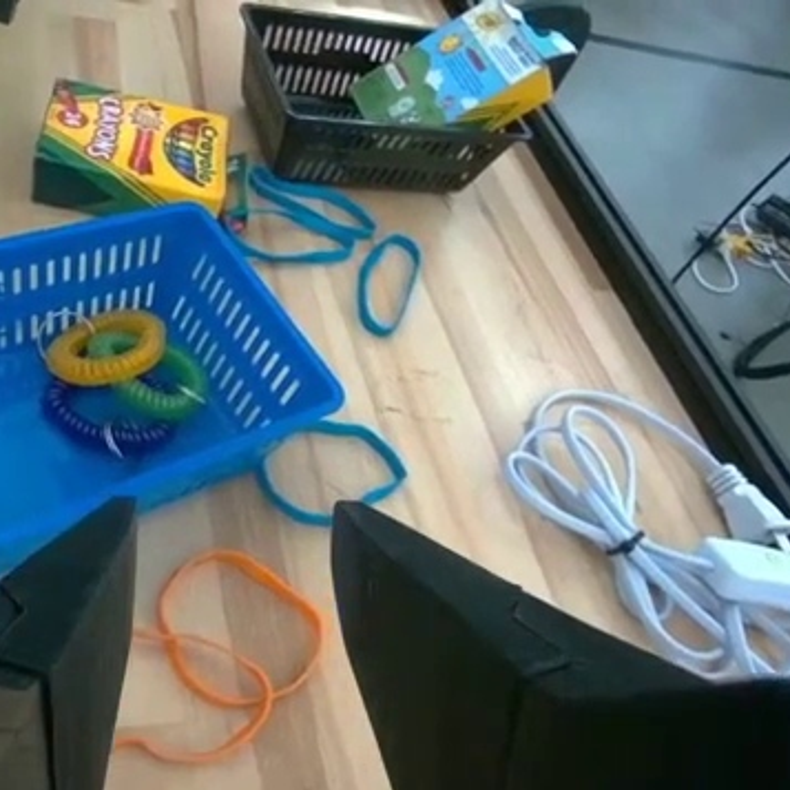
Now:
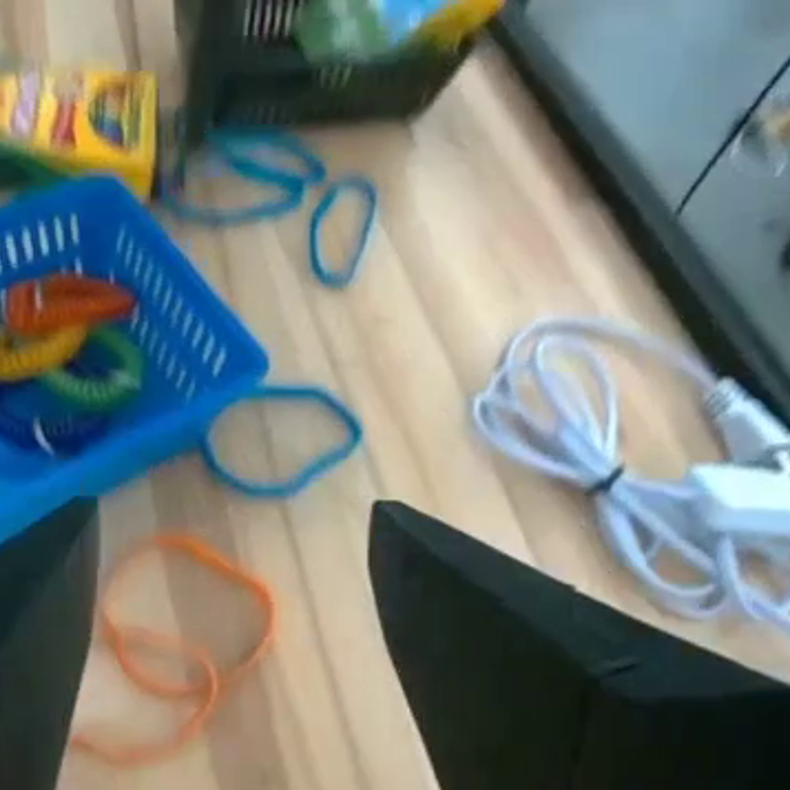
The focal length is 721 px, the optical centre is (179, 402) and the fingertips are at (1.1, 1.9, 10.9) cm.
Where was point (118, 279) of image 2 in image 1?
[188, 304]
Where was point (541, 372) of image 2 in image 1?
[571, 437]
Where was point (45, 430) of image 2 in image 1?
[115, 436]
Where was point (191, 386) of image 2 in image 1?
[253, 412]
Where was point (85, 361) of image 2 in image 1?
[156, 376]
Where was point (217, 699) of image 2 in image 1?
[269, 713]
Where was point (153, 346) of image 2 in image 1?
[218, 370]
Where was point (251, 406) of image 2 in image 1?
[302, 438]
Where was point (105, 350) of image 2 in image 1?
[174, 368]
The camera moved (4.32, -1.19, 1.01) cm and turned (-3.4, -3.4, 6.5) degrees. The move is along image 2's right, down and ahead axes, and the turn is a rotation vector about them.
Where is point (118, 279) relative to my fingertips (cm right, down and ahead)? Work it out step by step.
Match in image 1: (188, 304)
Lens distortion: small
Corrected for the turn = (188, 304) rotated by (3.4, 3.4, -6.5) degrees = (217, 257)
Disparity in x = 217 - 118 = 99 px
Pixels from centre = 217 - 179 = 38 px
Depth = (focal length · move right - pixels from centre · move ahead) / disparity = (721 · 4.32 - 38 · 1.01) / 99 = (3114.72 - 38.38) / 99 = 3076.34 / 99 = 31.1 cm
Right of the camera = (x - centre x) · depth / focal length = (118 - 179) · 31.1 / 721 = -2.6 cm
Down from the camera = (y - centre y) · depth / focal length = (279 - 402) · 31.1 / 721 = -5.3 cm
Offset = (right, down, depth) - fingertips = (-2.6, -5.3, 31.1) - (1.1, 1.9, 10.9) = (-3.7, -7.2, 20.2) cm
If I closed now, would that point be between the fingertips? no
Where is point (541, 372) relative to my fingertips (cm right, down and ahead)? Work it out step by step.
Match in image 1: (571, 437)
Lens distortion: small
Corrected for the turn = (571, 437) rotated by (3.4, 3.4, -6.5) degrees = (628, 346)
Disparity in x = 628 - 541 = 87 px
Pixels from centre = 628 - 179 = 449 px
Depth = (focal length · move right - pixels from centre · move ahead) / disparity = (721 · 4.32 - 449 · 1.01) / 87 = (3114.72 - 453.49) / 87 = 2661.23 / 87 = 30.6 cm
Right of the camera = (x - centre x) · depth / focal length = (541 - 179) · 30.6 / 721 = 15.4 cm
Down from the camera = (y - centre y) · depth / focal length = (372 - 402) · 30.6 / 721 = -1.3 cm
Offset = (right, down, depth) - fingertips = (15.4, -1.3, 30.6) - (1.1, 1.9, 10.9) = (14.3, -3.2, 19.7) cm
If I closed now, would that point be between the fingertips? no
